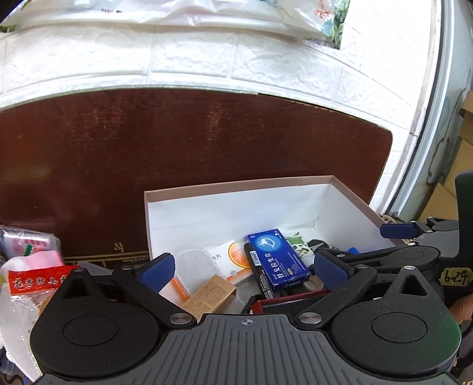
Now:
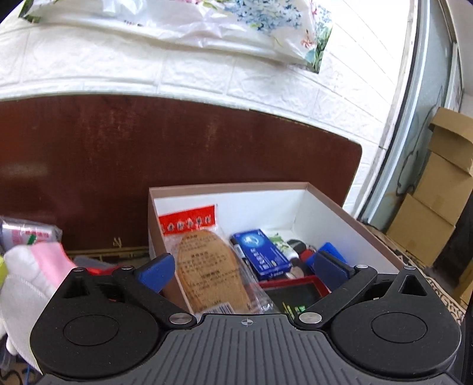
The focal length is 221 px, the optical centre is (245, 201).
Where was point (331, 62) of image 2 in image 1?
[354, 38]
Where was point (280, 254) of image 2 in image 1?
[298, 260]
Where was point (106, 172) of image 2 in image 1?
[97, 176]
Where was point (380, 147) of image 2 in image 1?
[411, 134]
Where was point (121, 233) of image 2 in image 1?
[122, 238]
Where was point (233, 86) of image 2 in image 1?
[239, 67]
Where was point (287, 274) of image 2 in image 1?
[304, 284]
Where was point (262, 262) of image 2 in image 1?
[276, 270]
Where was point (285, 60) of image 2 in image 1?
[299, 35]
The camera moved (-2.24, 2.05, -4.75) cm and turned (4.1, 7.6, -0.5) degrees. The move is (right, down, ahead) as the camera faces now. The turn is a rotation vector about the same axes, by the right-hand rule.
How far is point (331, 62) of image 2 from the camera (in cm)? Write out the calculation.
In image 1: (354, 38)
Lens distortion: too large to triangulate
Estimated depth ≈ 37.3 cm
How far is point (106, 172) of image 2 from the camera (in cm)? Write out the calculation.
In image 1: (97, 176)
Lens distortion: too large to triangulate
Estimated depth ≈ 24.0 cm
